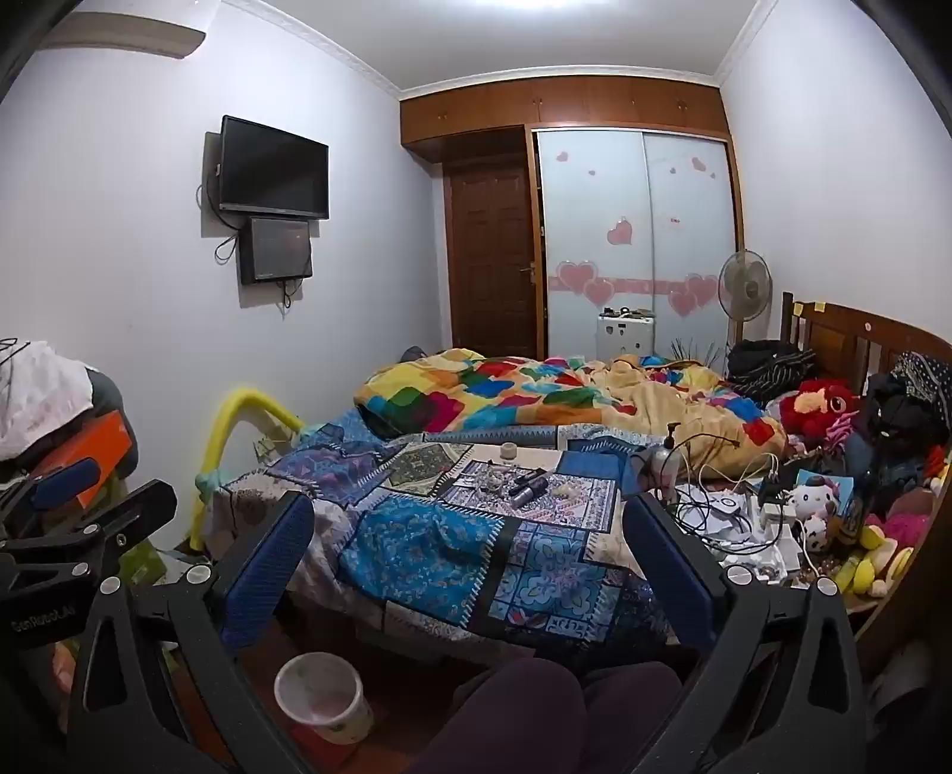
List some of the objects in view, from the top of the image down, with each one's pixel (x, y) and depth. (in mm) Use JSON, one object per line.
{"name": "black flat-screen television", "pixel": [263, 169], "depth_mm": 1147}
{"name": "electric fan", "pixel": [745, 285], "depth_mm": 1522}
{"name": "colorful blanket", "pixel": [454, 389], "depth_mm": 1214}
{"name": "yellow curved tube", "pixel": [240, 399], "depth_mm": 1256}
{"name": "patchwork bedspread", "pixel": [405, 544], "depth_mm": 577}

